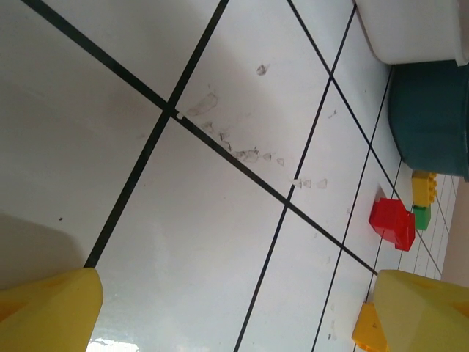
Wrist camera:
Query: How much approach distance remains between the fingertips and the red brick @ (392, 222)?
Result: 16.1 cm.
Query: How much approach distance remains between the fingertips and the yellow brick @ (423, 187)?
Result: 27.8 cm.
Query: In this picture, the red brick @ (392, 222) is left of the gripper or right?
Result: Right.
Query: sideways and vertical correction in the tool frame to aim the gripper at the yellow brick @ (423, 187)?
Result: 25.6 cm to the right; 11.4 cm down.
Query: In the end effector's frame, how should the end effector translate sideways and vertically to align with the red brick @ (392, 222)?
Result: 15.1 cm to the right; 9.0 cm down.
